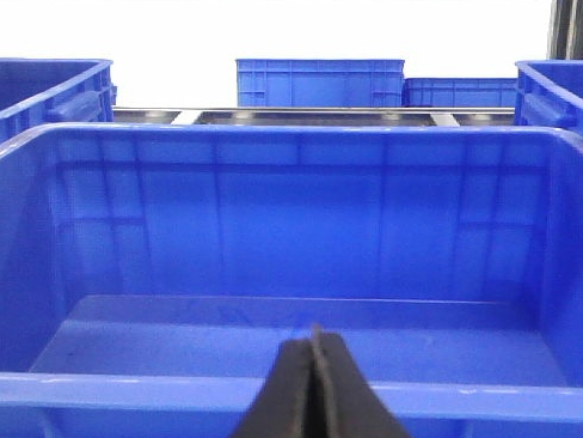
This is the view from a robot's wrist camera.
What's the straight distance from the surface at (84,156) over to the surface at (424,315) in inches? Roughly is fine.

13 inches.

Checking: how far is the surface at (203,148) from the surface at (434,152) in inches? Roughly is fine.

7 inches.

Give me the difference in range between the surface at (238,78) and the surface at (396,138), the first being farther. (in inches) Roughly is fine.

41 inches.

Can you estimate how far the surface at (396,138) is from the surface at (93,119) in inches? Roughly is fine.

16 inches.

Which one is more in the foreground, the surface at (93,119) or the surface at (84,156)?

The surface at (84,156).

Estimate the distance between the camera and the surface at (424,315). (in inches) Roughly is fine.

20 inches.

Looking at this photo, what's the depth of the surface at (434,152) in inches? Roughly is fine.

19 inches.

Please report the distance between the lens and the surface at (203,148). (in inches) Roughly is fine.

19 inches.

